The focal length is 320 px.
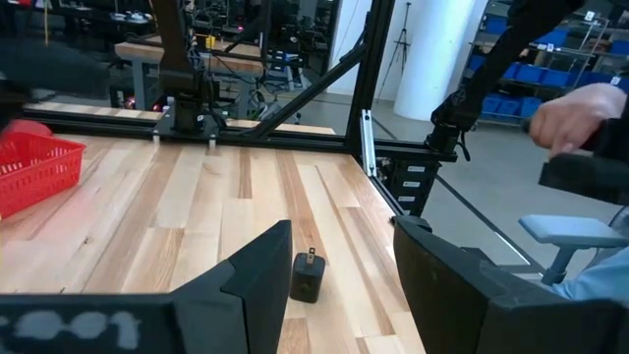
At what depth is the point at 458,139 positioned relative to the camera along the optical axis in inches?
32.07

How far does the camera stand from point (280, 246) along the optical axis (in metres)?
0.086

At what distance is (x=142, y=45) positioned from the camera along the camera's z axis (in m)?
1.689

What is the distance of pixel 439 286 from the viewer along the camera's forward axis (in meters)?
0.074

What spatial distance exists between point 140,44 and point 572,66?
16.927 feet

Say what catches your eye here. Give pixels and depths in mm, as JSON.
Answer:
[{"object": "black cube", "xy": [307, 277], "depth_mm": 320}]

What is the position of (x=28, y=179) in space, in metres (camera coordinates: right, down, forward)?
(-0.350, -0.001, 0.383)

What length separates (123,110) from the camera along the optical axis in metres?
0.745

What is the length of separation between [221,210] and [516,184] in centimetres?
328.4

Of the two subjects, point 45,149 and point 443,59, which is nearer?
point 45,149

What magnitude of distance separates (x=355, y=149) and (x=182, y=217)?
416mm

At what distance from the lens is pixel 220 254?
14.84 inches

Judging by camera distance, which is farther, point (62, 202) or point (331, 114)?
point (331, 114)

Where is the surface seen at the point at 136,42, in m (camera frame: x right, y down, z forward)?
(-0.998, -0.762, 1.745)

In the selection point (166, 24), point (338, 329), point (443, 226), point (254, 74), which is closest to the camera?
point (338, 329)

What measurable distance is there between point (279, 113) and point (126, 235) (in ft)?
1.270

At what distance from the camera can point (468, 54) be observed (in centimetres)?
403.5

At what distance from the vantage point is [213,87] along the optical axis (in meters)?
0.641
